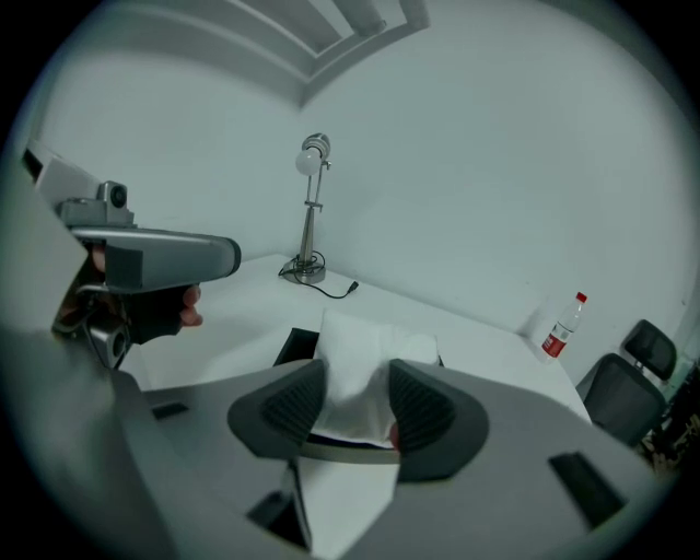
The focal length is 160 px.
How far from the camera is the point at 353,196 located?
556 millimetres

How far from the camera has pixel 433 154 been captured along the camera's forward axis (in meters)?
0.400

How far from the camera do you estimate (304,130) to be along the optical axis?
1.836ft

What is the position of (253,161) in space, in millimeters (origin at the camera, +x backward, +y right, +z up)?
(-501, -384, 453)

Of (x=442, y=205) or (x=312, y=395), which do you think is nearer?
(x=312, y=395)

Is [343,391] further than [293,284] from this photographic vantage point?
No

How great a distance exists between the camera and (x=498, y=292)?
1.375ft

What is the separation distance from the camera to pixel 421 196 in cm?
45.6

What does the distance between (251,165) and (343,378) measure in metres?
0.749

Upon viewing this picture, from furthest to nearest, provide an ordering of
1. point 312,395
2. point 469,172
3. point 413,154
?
1. point 413,154
2. point 469,172
3. point 312,395

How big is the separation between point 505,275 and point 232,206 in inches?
37.73

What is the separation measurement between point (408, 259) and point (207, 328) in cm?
57.6

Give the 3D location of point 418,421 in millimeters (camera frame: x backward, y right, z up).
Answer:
(-69, 35, -78)

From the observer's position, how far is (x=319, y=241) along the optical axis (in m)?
0.668

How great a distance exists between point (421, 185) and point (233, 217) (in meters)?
0.671

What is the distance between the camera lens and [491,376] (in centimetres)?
26.4

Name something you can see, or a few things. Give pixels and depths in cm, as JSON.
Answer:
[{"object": "bunched white tissues", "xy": [361, 348], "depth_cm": 11.4}, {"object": "box", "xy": [292, 346], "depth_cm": 18.6}]

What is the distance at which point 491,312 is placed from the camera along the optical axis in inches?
17.37
